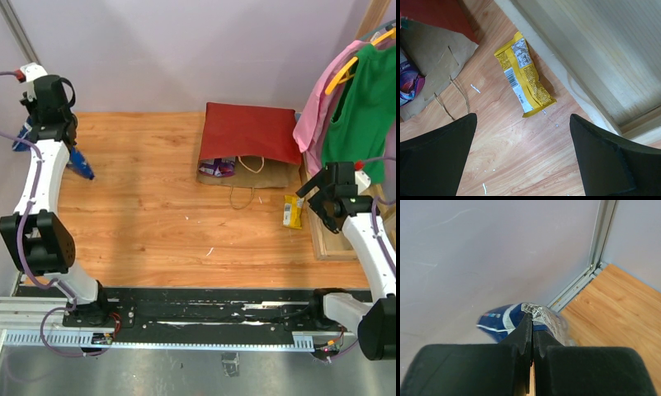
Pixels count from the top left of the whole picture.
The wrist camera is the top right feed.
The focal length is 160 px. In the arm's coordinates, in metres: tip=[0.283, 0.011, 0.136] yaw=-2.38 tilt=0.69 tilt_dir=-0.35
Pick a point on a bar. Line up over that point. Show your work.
Bar: at (522, 79)
Where the gripper would land: (548, 93)
Offset right in the image ≈ -0.041 m
Offset up in the image ≈ 0.020 m
Image right, in the arm's axes = (cos(yaw), sin(yaw)) = (cos(-2.38), sin(-2.38)) = (-0.724, -0.690)
Image up, in the arm's axes = (-sin(yaw), cos(yaw)) = (0.690, -0.724)
Move = offset right · image right + offset up · image up = -0.041 · (-0.724, -0.690) + 0.020 · (0.690, -0.724) = (0.043, 0.014) m
Target = tip + move = (0.283, 0.011) + (0.043, 0.014) = (0.326, 0.025) m
Length of the move = √(0.043² + 0.014²) = 0.045 m
Lined up before the move (within 0.02 m)? 0.045 ≥ 0.02, so no
